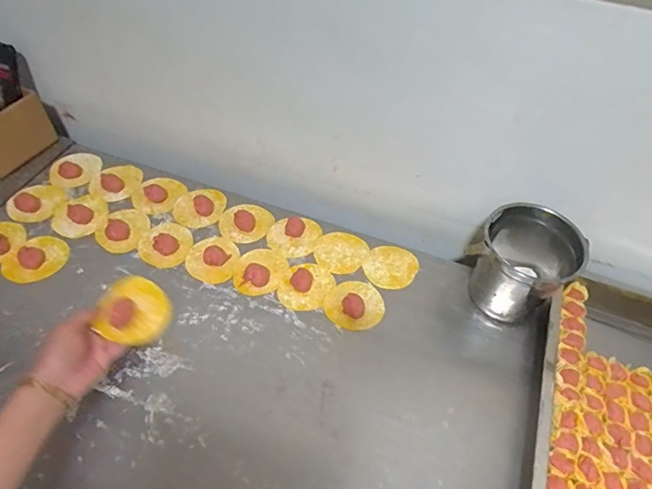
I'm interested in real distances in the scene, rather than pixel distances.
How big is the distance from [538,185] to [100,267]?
0.670 m

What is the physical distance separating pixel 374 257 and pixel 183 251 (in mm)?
302

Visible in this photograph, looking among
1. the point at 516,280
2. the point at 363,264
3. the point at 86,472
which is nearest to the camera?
the point at 86,472

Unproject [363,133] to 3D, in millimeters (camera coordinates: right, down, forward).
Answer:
(57, -164, 669)

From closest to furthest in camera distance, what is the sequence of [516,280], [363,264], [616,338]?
[516,280]
[363,264]
[616,338]

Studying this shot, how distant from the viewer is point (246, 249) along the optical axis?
0.727 m

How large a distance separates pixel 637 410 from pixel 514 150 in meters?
0.380

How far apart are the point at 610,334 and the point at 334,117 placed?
2.063ft

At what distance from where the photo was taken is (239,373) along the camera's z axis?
0.599 metres

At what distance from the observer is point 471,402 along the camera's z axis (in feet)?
1.923

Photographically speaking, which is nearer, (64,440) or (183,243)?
(64,440)

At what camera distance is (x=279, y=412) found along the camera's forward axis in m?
0.569

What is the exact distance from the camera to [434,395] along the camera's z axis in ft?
1.937

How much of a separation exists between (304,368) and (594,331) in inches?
21.73

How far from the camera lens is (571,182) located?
2.088ft

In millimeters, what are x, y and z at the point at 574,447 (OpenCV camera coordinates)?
(298, 244, 527)

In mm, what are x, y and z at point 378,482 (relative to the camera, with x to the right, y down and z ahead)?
(62, 282, 527)

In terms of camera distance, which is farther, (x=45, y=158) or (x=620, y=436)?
(x=45, y=158)

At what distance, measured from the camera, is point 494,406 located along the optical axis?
1.916 ft

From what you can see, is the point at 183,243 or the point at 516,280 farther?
the point at 183,243

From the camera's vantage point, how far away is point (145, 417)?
56.3cm

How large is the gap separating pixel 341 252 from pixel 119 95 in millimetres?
518

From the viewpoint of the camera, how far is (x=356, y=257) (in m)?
0.723
